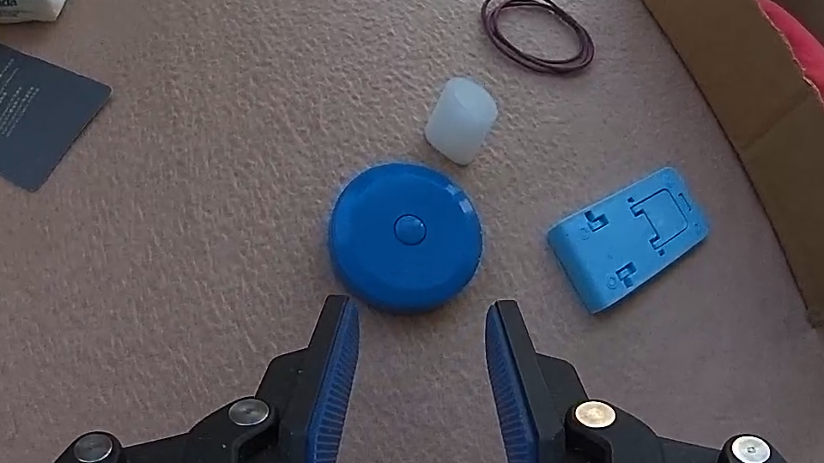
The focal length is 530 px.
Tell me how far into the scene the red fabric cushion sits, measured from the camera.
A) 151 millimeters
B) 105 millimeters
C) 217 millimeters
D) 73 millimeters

C

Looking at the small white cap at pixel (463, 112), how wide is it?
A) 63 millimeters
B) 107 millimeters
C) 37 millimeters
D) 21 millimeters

D

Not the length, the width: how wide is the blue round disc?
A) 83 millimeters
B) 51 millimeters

B

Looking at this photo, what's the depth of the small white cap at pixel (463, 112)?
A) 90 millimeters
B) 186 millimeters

B

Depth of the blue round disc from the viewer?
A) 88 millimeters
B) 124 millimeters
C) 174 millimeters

C

